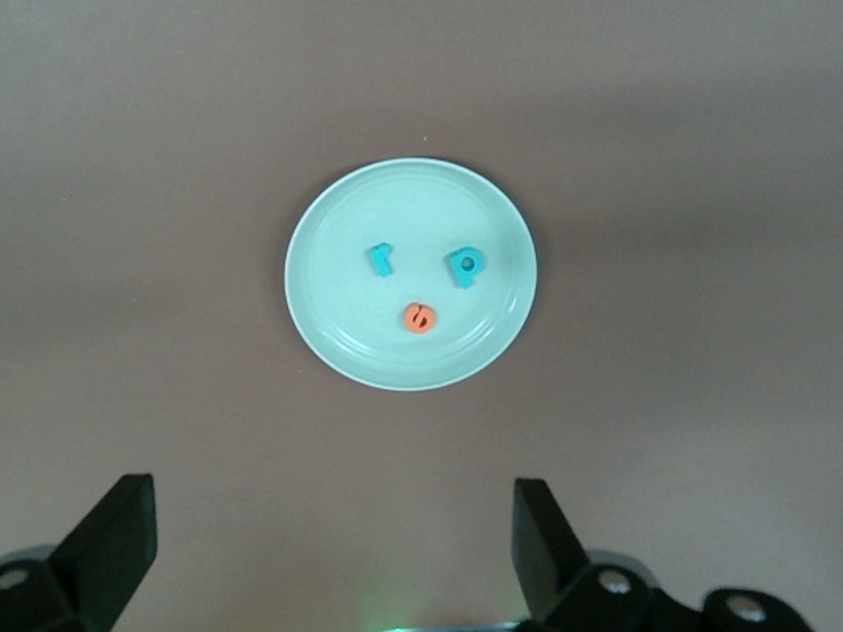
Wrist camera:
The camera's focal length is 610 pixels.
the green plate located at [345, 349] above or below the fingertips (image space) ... above
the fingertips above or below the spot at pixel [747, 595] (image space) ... above
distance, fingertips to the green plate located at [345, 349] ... 14 in
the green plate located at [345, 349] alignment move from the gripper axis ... left by 1 in, then down by 2 in
